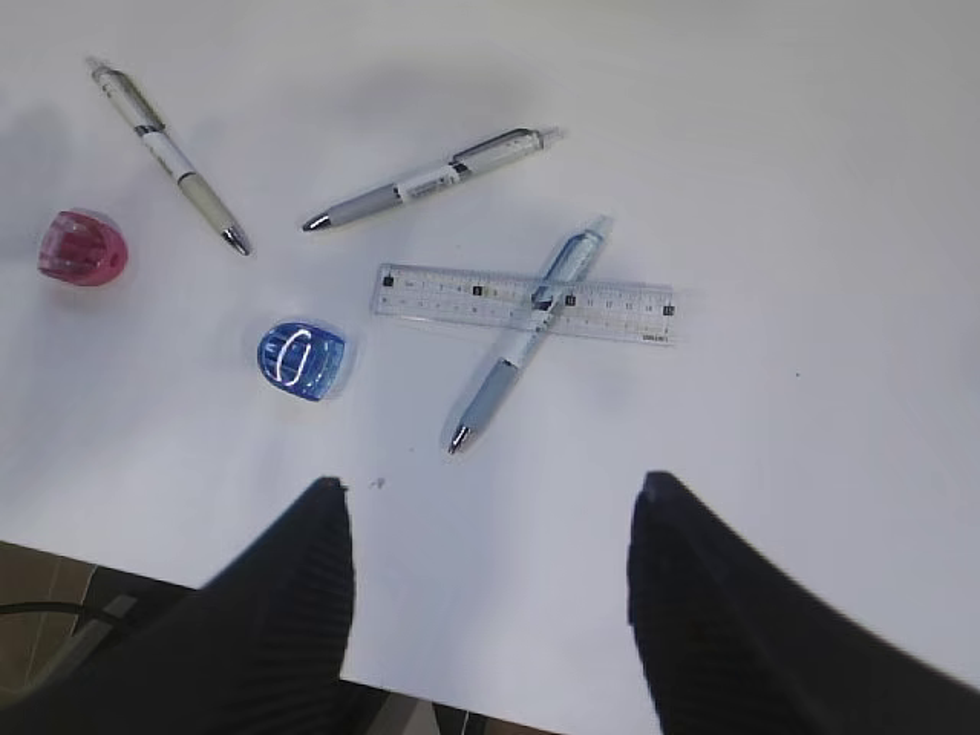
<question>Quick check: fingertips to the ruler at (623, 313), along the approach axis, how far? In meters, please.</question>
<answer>Depth-wise, along the approach, the ruler at (623, 313) lies in front of the fingers by 0.259 m.</answer>
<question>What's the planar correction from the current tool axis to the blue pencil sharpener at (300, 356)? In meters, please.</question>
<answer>In the gripper's frame, pointing the fingers straight at the blue pencil sharpener at (300, 356) calls for a shift of 0.090 m to the left and 0.093 m down.</answer>
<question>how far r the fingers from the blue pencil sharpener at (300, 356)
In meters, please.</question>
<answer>The separation between the fingertips and the blue pencil sharpener at (300, 356) measures 0.280 m.</answer>
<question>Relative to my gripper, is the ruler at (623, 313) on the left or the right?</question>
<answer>The ruler at (623, 313) lies to the gripper's right.</answer>
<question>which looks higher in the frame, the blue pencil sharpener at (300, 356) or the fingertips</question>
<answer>In the frame, the blue pencil sharpener at (300, 356) appears higher than the fingertips.</answer>
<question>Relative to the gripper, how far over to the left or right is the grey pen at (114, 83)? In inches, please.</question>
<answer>Taken left-right from the claw, the grey pen at (114, 83) is located 7.9 in to the left.</answer>
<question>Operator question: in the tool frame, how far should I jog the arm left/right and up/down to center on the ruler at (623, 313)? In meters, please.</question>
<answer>In the gripper's own frame, pointing the fingers straight at the ruler at (623, 313) calls for a shift of 0.076 m to the right and 0.076 m down.</answer>
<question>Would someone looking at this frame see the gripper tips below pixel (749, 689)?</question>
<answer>No.</answer>
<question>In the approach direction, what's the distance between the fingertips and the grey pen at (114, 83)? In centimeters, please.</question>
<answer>The approach-axis offset between the TCP and the grey pen at (114, 83) is 34.9 cm.</answer>
